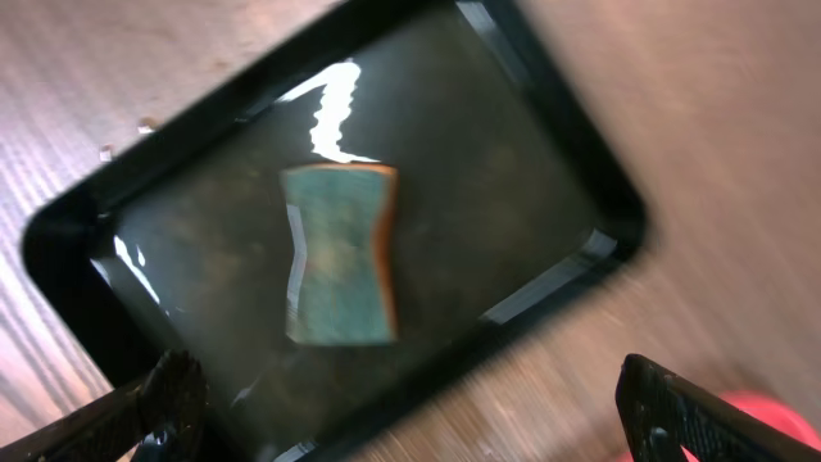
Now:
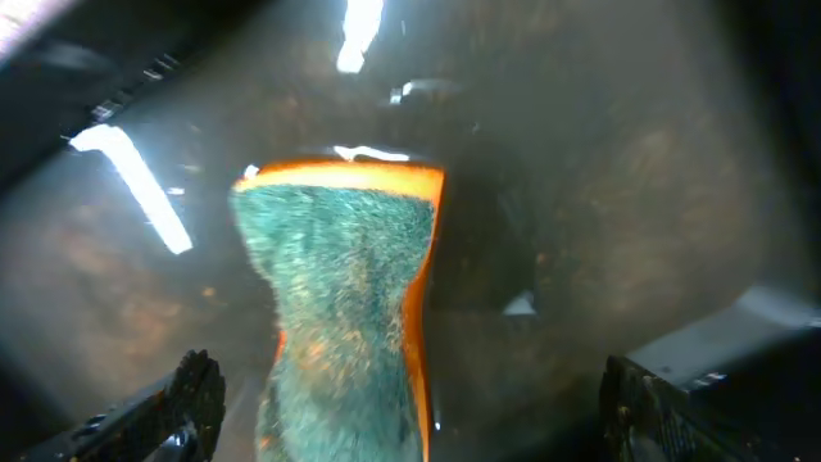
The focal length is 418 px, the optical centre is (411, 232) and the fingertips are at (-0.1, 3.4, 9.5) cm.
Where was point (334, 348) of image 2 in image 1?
[337, 255]
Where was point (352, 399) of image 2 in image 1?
[344, 286]
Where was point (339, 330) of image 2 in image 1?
[338, 245]
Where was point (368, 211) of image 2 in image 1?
[357, 180]
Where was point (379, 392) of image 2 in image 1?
[358, 281]
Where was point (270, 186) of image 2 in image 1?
[306, 170]
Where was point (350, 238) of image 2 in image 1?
[347, 193]
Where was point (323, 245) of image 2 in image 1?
[332, 197]
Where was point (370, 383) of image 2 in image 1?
[357, 273]
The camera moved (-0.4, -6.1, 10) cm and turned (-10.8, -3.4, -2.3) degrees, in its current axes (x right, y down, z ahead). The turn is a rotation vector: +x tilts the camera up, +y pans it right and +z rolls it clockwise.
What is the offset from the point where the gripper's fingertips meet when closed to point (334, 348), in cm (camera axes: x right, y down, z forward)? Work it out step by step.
In image 1: (337, 255)
Lens distortion: small
Without the rotation = (337, 255) rotated by (10.8, 3.4, 2.3) degrees = (363, 173)
Shift in y = 173 − 348 = -175 px
Pixels from centre = 173 − 232 = -59 px
Depth = (focal length × move down − pixels from centre × move ahead) ÷ shift = (418 × (-6.1) − (-59) × 10) ÷ (-175) = (-2549.8 − (-590)) ÷ (-175) = -1959.8 ÷ (-175) = 11.2 cm
Right of the camera = (x − centre x) × depth ÷ focal length = (334 − 411) × 11.2 ÷ 418 = -2.1 cm
Down from the camera = (y − centre y) × depth ÷ focal length = (348 − 232) × 11.2 ÷ 418 = 3.1 cm
From the fingertips = (right, down, depth) − fingertips = (-2.1, 3.1, 11.2) − (-0.1, 3.4, 9.5) = (-2.0, -0.3, 1.7) cm
If I closed now, would that point be between the fingertips? no
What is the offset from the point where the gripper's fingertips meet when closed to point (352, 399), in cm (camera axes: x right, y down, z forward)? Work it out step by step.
In image 1: (344, 286)
Lens distortion: small
Without the rotation = (344, 286) rotated by (10.8, 3.4, 2.3) degrees = (369, 205)
Shift in y = 205 − 399 = -194 px
Pixels from centre = 205 − 232 = -27 px
Depth = (focal length × move down − pixels from centre × move ahead) ÷ shift = (418 × (-6.1) − (-27) × 10) ÷ (-194) = (-2549.8 − (-270)) ÷ (-194) = -2279.8 ÷ (-194) = 11.8 cm
Right of the camera = (x − centre x) × depth ÷ focal length = (352 − 411) × 11.8 ÷ 418 = -1.7 cm
Down from the camera = (y − centre y) × depth ÷ focal length = (399 − 232) × 11.8 ÷ 418 = 4.7 cm
From the fingertips = (right, down, depth) − fingertips = (-1.7, 4.7, 11.8) − (-0.1, 3.4, 9.5) = (-1.6, 1.3, 2.3) cm
If I closed now, would that point be between the fingertips? no
